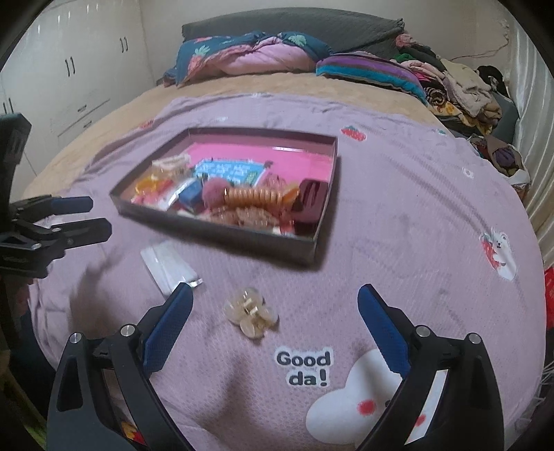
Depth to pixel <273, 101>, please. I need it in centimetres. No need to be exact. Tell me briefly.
Depth: 53 centimetres.

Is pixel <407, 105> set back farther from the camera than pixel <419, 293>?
Yes

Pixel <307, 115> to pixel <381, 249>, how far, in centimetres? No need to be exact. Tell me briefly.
Roughly 39 centimetres.

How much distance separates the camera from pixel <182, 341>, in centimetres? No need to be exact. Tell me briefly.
16 centimetres or so.

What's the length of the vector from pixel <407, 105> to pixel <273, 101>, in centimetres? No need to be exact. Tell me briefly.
Around 58 centimetres, point to point.

